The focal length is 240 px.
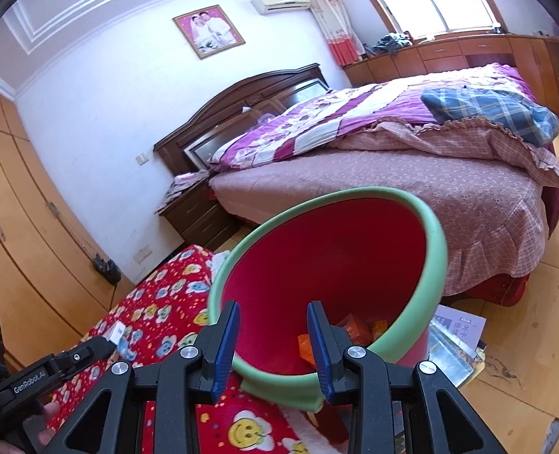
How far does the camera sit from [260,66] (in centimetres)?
214.1

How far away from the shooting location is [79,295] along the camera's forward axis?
2.887 feet

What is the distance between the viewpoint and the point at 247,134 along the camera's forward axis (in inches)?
68.45

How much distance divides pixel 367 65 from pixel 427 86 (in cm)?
198.4

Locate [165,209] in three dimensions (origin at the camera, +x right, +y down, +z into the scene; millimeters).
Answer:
(-832, -140, 1616)

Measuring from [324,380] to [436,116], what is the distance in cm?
60.3

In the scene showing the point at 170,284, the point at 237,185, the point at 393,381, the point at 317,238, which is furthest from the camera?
the point at 237,185

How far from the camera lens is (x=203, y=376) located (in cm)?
6.6

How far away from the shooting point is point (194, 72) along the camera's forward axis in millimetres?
1821

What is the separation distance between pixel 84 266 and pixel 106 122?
1.234 m

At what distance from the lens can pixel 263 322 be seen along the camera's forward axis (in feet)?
1.008

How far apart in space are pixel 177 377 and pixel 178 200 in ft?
5.804

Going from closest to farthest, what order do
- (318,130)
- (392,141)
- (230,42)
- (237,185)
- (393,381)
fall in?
(393,381)
(392,141)
(318,130)
(237,185)
(230,42)

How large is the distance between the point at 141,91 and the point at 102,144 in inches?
22.94

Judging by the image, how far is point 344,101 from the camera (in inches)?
62.75

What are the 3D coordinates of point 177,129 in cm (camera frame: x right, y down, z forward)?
(-87.6, -86.6, 183.2)

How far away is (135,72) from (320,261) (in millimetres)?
2327

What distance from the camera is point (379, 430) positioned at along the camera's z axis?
0.039 m

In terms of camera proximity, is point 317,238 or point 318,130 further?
point 318,130

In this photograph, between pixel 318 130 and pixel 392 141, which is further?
pixel 318 130

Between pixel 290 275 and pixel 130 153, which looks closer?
pixel 290 275

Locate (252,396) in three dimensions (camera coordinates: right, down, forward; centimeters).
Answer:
(-2.3, 14.2, 16.4)

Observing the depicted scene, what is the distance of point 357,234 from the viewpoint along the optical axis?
0.310 metres
